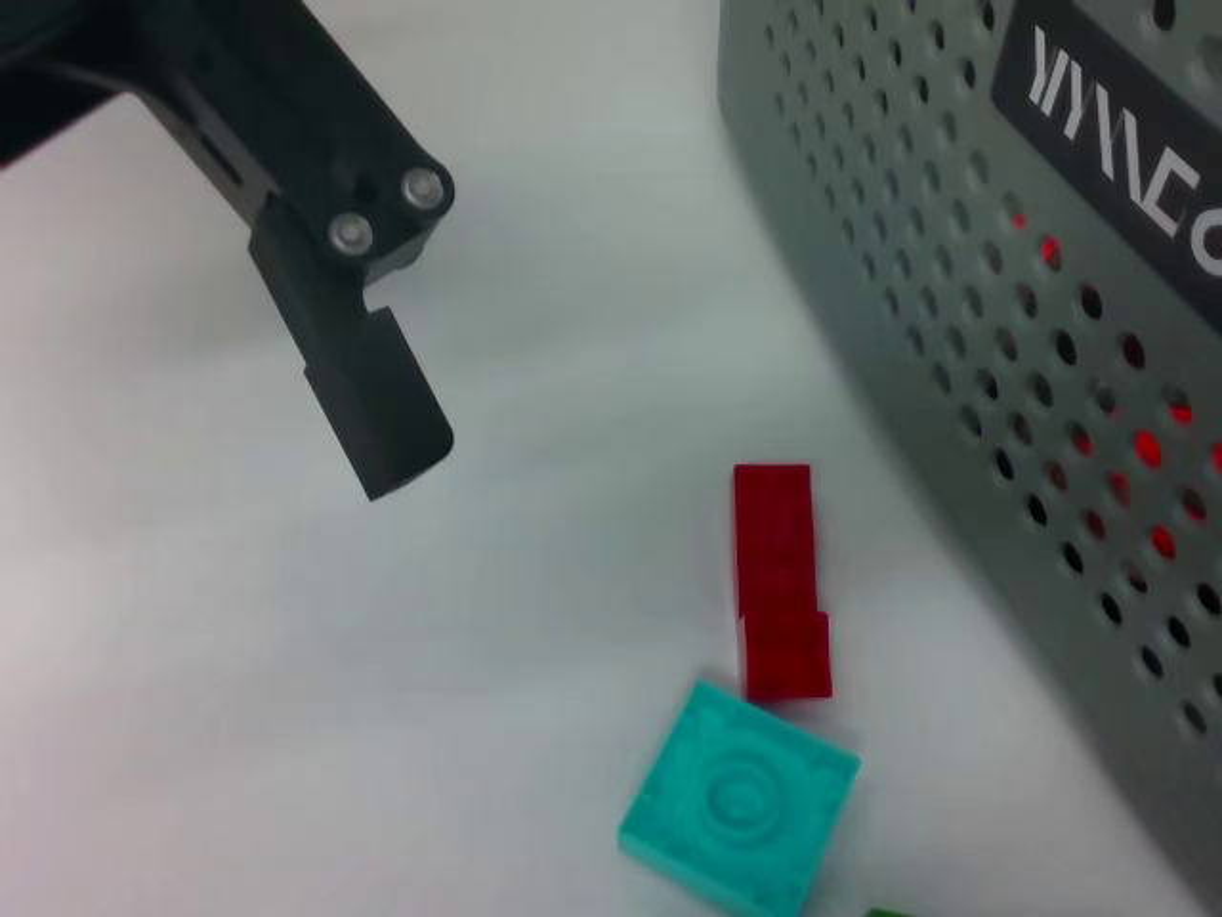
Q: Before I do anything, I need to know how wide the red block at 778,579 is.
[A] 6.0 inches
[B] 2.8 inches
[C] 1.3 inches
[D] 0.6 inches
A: [D]
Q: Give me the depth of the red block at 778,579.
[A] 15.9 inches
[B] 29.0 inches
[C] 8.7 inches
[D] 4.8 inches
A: [C]
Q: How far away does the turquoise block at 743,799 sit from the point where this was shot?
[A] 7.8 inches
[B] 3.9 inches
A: [A]
